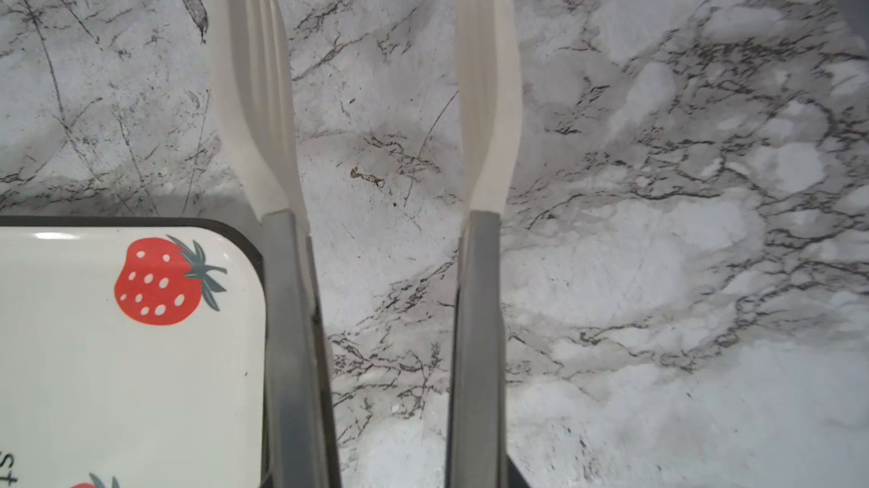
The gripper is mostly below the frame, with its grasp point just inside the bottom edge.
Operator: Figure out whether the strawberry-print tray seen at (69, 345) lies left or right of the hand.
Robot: left
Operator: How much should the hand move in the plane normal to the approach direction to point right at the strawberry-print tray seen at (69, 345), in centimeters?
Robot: 17.9 cm to the left and 5.4 cm down
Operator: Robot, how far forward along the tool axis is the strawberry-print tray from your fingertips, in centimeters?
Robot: 10.4 cm
